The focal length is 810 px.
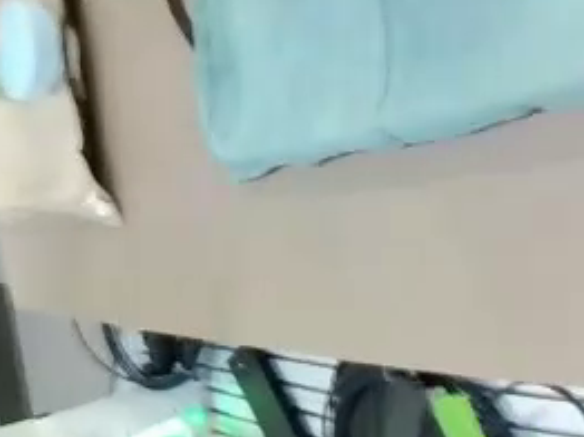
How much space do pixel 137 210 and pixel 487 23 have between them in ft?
1.53

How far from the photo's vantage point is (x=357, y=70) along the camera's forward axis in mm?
505

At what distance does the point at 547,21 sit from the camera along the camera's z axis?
39.2cm

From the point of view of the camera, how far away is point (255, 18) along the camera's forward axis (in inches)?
23.03

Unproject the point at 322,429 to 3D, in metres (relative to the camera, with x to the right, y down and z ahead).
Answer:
(0.036, 0.226, 0.851)

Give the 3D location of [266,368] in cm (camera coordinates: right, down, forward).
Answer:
(-2.7, 17.3, 92.1)

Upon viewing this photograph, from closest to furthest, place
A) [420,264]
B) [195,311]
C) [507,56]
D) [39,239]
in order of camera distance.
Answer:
1. [507,56]
2. [420,264]
3. [195,311]
4. [39,239]

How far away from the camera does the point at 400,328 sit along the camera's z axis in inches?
21.22

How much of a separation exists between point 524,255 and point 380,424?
36.7 centimetres

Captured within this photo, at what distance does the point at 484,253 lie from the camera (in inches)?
18.62

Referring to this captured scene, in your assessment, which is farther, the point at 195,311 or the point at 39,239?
the point at 39,239

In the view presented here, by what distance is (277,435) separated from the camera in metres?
0.91

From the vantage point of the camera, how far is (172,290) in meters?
0.77

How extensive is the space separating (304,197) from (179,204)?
0.580ft

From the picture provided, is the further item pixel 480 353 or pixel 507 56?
pixel 480 353

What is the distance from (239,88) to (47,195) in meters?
0.41

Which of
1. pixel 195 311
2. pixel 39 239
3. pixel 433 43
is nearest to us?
pixel 433 43

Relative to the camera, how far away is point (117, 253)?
852mm

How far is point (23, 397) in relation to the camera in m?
4.17

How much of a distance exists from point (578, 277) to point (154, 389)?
2.479ft

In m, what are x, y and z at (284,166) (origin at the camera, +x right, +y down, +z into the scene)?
(-0.005, -0.038, 0.581)

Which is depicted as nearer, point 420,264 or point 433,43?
point 433,43

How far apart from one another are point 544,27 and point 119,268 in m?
0.58
